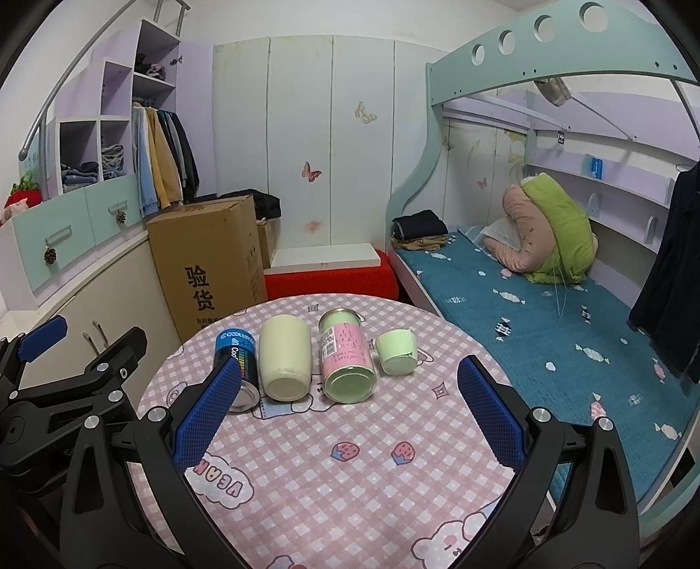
Camera distance of the surface at (397, 208) in metres? -> 1.729 meters.
What's the additional depth of the surface at (199, 226) compared with the surface at (206, 368) in metres? -> 0.550 meters.
Which has more distance from the camera: the surface at (380, 62) or the surface at (449, 421)? -> The surface at (380, 62).
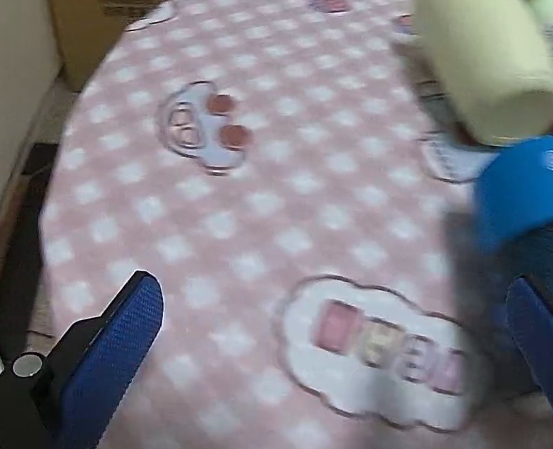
Camera distance of the surface at (343, 9) in metres? -> 0.309 meters.
What's the additional depth of the surface at (181, 48) compared with the surface at (91, 420) in metres? -> 0.184 meters.
Which has more distance from the camera: the surface at (436, 443) or the surface at (235, 154)? -> The surface at (235, 154).
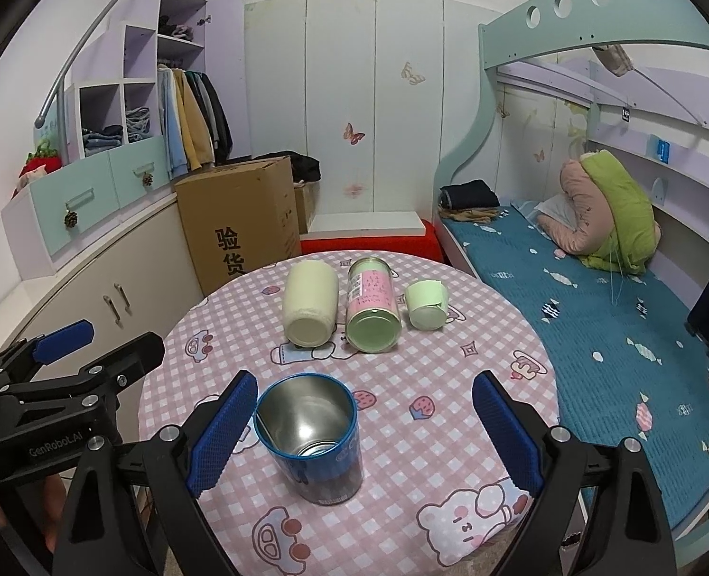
Camera distance of the surface at (428, 309) in metres? -> 0.365 meters.
What's the additional depth of the surface at (587, 226) compared with the surface at (472, 453) in metres? -> 0.804 meters.
Which has more distance from the camera: the surface at (505, 476) or the surface at (344, 140)? -> The surface at (344, 140).
